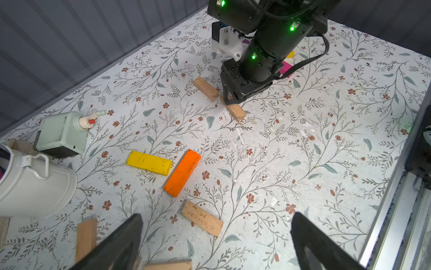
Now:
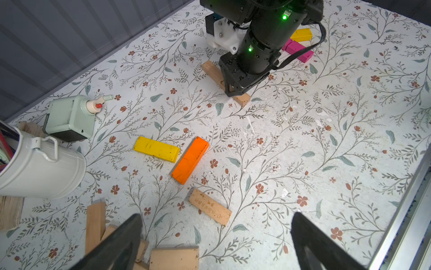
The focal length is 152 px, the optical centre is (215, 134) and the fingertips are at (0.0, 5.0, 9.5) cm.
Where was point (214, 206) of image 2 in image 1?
[207, 218]
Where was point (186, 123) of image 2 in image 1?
[178, 137]
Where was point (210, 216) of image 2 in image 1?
[202, 228]
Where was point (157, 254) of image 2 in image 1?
[149, 269]
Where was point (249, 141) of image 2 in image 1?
[240, 152]
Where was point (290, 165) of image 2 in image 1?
[278, 174]
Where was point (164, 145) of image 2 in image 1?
[156, 158]
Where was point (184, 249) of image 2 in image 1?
[177, 263]
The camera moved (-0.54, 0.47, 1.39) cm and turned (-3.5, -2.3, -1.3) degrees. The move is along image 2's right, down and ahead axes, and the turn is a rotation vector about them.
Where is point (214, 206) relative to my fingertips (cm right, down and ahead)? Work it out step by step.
In image 1: (207, 218)
Lens distortion: small
Without the rotation = (207, 218) rotated by (3.5, 2.3, 1.3) degrees = (212, 206)
Disparity in x = 212 − 214 = -2 px, too small to triangulate
Depth ≈ 25.5 cm
Right of the camera ≈ -0.1 cm
Down from the camera ≈ 11.5 cm
From the fingertips = (right, down, depth) − fingertips = (-0.1, 11.5, 25.5) − (0.0, 5.0, 9.5) = (-0.1, 6.5, 16.0) cm
Between the fingers? no
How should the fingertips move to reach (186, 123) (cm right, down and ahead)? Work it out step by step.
In image 1: (178, 137)
Lens distortion: small
Without the rotation = (178, 137) rotated by (3.5, 2.3, 1.3) degrees = (184, 127)
Disparity in y = 127 − 123 = 4 px, too small to triangulate
Depth ≈ 33.6 cm
Right of the camera ≈ -6.5 cm
Down from the camera ≈ -2.1 cm
From the fingertips = (right, down, depth) − fingertips = (-6.5, -2.1, 33.6) − (0.0, 5.0, 9.5) = (-6.5, -7.1, 24.1) cm
Between the fingers? no
